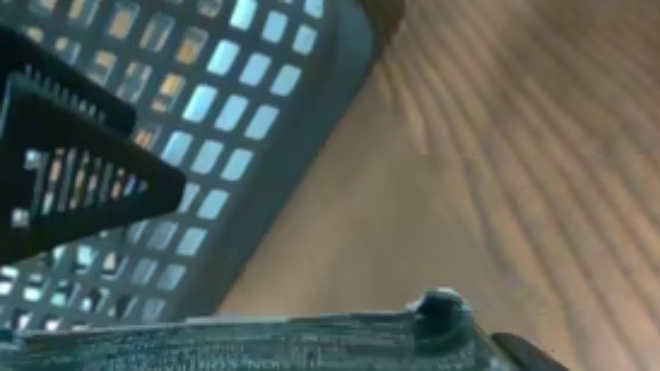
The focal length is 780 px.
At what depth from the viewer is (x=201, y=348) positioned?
0.079 metres

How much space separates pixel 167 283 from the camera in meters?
0.577

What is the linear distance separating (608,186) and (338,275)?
0.624 feet

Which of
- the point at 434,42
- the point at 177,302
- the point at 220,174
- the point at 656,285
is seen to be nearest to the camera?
the point at 656,285

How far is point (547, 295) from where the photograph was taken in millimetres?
337

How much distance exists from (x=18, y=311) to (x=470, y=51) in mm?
366

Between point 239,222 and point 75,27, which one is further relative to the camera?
point 239,222

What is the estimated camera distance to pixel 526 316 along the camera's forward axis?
0.342 meters

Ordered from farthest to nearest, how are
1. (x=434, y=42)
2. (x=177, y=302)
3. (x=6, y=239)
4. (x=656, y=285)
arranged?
(x=177, y=302)
(x=434, y=42)
(x=656, y=285)
(x=6, y=239)

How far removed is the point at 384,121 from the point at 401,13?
0.077 metres

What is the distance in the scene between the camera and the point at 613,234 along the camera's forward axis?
31.9 centimetres

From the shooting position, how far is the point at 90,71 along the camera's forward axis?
0.448 m

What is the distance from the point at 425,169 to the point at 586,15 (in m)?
0.115

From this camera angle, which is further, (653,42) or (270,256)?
(270,256)

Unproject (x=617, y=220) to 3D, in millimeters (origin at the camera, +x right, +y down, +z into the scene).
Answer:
(106, 12, 318)

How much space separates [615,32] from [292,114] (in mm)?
222

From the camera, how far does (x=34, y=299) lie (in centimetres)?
55.1

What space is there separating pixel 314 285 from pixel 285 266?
0.046 meters

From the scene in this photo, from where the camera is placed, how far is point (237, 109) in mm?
495

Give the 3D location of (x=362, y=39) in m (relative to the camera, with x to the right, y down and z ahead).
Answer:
(0.020, -0.097, 0.523)

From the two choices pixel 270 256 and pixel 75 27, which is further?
pixel 270 256

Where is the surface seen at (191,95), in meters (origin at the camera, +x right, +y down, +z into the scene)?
(-0.087, -0.056, 0.478)

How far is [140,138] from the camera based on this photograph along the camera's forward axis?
485mm
